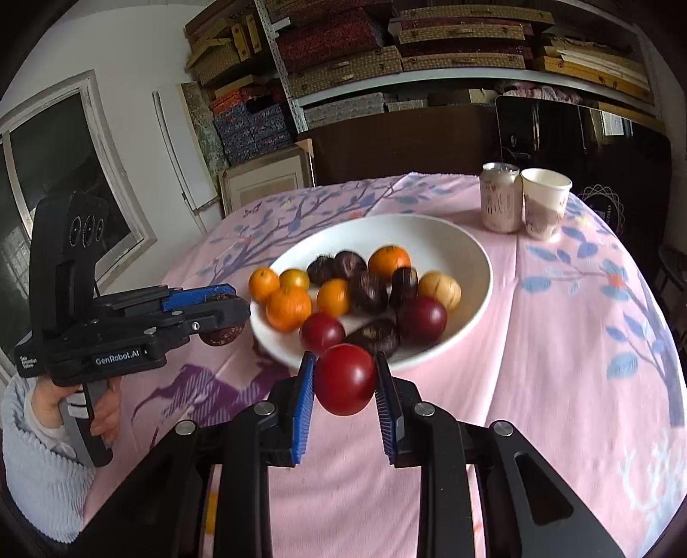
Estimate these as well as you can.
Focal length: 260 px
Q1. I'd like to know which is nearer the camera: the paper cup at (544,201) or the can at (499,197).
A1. The paper cup.

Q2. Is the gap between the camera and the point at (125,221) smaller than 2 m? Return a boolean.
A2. True

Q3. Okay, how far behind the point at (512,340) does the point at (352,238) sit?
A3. 0.171 m.

